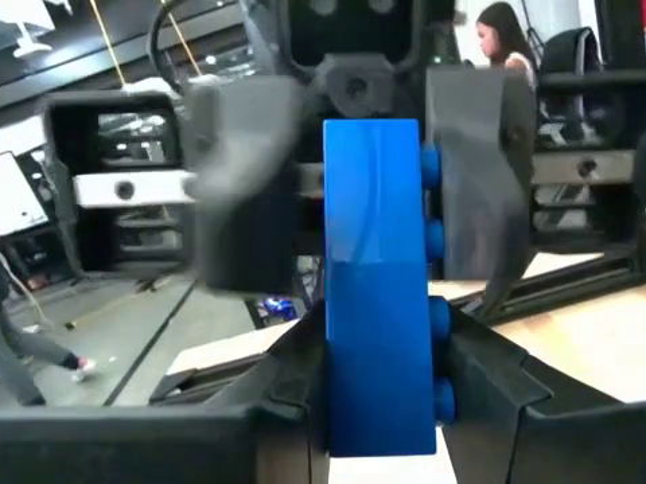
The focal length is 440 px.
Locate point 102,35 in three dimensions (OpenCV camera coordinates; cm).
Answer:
(-213.3, -200.4, 429.5)

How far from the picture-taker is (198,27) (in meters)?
3.962

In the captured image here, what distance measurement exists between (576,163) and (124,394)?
9.720 feet

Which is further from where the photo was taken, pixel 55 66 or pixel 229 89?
pixel 55 66

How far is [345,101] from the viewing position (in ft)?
0.489

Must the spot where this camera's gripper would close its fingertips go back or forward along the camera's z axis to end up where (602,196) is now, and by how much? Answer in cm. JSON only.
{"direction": "forward", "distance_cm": 3.5}

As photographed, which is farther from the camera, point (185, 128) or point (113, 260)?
point (113, 260)

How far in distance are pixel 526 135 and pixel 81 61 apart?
5197 millimetres

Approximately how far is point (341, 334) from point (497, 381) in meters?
0.029

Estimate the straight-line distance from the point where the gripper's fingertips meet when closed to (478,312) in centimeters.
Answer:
55.2

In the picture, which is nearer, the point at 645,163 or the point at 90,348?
the point at 645,163

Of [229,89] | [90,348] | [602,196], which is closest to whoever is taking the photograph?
[229,89]

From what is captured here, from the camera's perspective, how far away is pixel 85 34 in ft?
14.069

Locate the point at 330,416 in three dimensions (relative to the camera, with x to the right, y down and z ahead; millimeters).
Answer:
(1, 32, 80)

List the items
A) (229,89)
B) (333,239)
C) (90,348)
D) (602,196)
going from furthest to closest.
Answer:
(90,348), (602,196), (229,89), (333,239)

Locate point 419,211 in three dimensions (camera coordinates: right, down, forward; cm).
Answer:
(1.9, -0.6, 8.7)

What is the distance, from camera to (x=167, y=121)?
139 mm

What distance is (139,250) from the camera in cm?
15.4

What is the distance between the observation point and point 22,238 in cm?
490.3

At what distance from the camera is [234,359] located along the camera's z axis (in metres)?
0.724

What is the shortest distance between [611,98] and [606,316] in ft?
1.648

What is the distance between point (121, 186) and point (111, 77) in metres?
4.977

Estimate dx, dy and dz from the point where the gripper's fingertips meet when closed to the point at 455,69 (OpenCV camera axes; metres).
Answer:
(0.023, -0.068, 0.011)

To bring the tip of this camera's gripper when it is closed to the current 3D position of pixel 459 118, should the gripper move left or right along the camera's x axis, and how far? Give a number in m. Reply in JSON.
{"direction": "right", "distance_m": 0.020}

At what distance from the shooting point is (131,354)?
315.2 centimetres

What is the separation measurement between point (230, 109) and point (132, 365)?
324.5cm

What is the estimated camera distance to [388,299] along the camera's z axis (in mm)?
84
